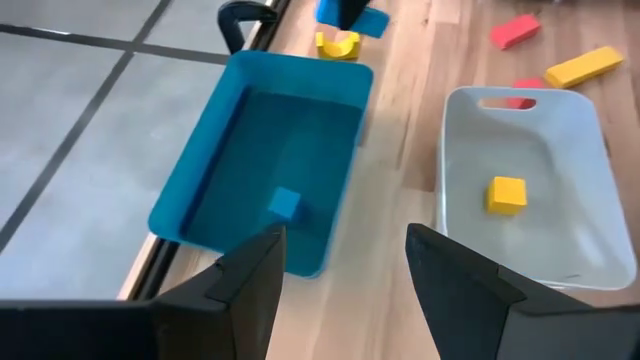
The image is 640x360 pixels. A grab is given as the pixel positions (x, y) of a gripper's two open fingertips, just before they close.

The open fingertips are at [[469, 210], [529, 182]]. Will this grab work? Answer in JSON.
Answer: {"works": true}

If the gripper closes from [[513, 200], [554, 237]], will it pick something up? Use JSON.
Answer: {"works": false, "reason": "finger_hits_object"}

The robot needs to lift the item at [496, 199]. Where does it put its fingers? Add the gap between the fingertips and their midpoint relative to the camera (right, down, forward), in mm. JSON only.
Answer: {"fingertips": [[476, 196], [527, 201]], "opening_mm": 53, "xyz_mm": [196, 18, 351]}

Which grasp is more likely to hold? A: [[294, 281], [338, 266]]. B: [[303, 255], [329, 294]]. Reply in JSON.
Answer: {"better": "B", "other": "slips"}

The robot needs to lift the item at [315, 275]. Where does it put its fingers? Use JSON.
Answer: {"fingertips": [[315, 259], [329, 274]]}

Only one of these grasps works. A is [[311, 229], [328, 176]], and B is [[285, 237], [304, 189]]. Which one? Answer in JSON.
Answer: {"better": "B", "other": "misses"}

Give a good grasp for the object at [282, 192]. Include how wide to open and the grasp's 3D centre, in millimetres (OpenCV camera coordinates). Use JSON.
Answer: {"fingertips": [[266, 204], [312, 216]], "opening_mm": 57, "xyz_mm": [-38, 32, 374]}

